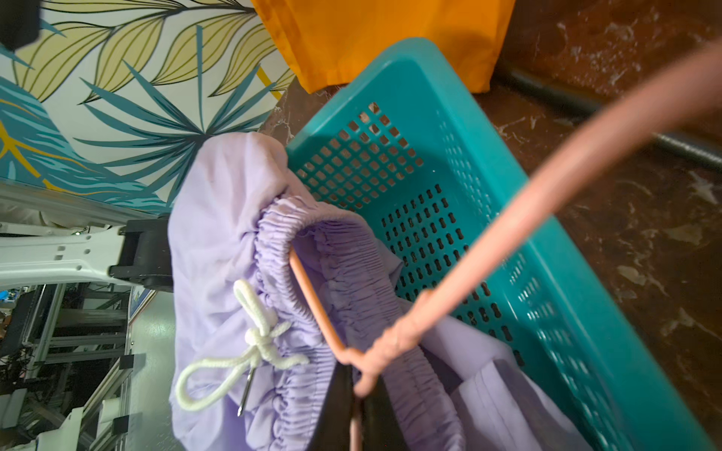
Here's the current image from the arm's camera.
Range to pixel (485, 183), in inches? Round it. Estimated at 5 inches.
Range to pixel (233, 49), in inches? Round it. Estimated at 19 inches.
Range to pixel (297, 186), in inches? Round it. Estimated at 7 inches.
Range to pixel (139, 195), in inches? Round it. Estimated at 23 inches.
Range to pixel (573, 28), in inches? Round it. Estimated at 8 inches.
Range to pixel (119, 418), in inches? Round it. Estimated at 21 inches.
